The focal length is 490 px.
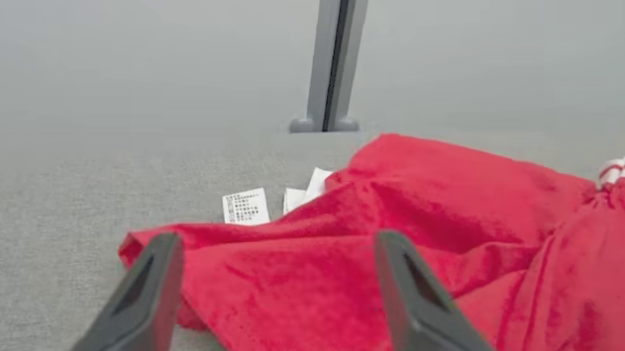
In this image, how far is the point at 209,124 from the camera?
0.74 m

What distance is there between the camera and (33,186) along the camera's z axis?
1.041 ft

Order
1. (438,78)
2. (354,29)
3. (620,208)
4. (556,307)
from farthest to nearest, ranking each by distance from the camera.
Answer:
1. (438,78)
2. (354,29)
3. (620,208)
4. (556,307)

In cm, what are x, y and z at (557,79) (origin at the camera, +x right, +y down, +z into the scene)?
(42.1, -16.5, 85.5)

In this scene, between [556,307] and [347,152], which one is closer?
[556,307]

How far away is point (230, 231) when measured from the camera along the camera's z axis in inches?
10.09

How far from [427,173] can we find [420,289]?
219mm

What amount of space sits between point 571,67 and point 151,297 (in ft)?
3.03

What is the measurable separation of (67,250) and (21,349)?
6.9 cm

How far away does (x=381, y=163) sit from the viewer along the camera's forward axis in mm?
312

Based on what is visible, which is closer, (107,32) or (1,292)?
(1,292)

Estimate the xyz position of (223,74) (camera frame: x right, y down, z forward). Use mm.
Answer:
(-130, -148, 717)

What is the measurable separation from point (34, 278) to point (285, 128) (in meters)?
0.57

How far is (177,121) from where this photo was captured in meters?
0.73

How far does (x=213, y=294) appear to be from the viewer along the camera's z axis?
0.709 ft

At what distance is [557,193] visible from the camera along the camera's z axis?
11.06 inches

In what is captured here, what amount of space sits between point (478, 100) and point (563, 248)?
2.179 feet

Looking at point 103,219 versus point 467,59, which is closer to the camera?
point 103,219

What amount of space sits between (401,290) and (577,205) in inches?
8.90

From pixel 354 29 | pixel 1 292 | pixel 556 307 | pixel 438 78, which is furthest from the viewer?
pixel 438 78

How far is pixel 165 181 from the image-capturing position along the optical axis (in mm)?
337

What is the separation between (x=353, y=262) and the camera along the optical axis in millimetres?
235

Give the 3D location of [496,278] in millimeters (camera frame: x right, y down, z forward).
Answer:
(86, 48, 224)
